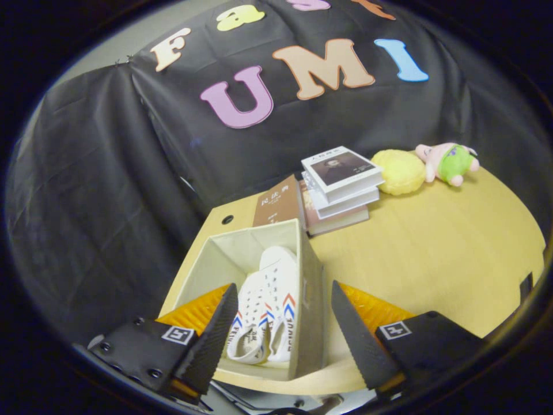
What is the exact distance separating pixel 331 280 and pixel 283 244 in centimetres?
13.7

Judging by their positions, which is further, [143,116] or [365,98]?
[143,116]

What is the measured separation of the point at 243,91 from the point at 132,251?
89.1 cm

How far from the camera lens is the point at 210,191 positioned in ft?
3.202

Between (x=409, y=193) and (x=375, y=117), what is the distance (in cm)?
44.0

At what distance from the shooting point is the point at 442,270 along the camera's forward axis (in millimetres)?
242

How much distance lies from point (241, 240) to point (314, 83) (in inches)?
28.67

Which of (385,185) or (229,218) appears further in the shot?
(229,218)

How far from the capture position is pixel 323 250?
0.421m

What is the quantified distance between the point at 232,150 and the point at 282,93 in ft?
1.252

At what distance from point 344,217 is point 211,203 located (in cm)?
77.9

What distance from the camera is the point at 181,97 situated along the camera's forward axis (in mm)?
677

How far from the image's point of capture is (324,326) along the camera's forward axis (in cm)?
26.2

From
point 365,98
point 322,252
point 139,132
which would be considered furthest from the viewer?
point 139,132

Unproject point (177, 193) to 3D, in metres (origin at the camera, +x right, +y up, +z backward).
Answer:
(-0.503, 0.086, -0.869)

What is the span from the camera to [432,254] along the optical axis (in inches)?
11.07

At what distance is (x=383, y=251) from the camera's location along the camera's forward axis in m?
0.350

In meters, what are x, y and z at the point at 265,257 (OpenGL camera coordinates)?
(-0.020, -0.105, -0.336)

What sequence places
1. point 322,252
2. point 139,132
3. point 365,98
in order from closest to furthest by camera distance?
point 322,252
point 365,98
point 139,132

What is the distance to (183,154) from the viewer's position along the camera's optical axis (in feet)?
2.795

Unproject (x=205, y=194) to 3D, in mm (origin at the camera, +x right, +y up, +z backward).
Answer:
(-387, 83, -977)

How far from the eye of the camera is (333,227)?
0.455 metres

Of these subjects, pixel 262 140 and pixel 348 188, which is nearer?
pixel 348 188
